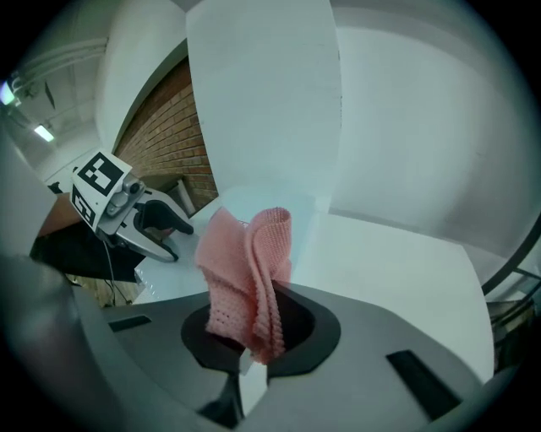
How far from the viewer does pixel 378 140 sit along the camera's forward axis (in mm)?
300

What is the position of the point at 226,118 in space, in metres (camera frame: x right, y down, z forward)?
(-0.119, -0.265, 0.287)

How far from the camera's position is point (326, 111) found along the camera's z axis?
19.5 cm

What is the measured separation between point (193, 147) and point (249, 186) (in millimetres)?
546

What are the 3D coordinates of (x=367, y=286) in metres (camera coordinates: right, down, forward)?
(0.181, 0.133, 0.188)

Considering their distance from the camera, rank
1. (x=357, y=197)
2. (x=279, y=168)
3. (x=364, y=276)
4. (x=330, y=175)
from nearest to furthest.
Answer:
(x=364, y=276) → (x=330, y=175) → (x=279, y=168) → (x=357, y=197)

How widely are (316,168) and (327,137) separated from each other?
0.237ft

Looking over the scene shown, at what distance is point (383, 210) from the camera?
0.415m

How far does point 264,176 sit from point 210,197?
61.3cm

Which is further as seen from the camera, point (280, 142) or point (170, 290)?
point (280, 142)

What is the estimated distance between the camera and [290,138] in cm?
25.9

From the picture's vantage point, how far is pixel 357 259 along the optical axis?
233 millimetres

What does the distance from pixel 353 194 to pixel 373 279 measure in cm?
34.3

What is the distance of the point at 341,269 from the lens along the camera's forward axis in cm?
22.2

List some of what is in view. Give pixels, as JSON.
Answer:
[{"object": "cloth", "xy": [249, 278]}]

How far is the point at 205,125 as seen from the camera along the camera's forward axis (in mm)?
325

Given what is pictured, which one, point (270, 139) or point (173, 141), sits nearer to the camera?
point (270, 139)

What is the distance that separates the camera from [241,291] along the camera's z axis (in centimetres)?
8.3
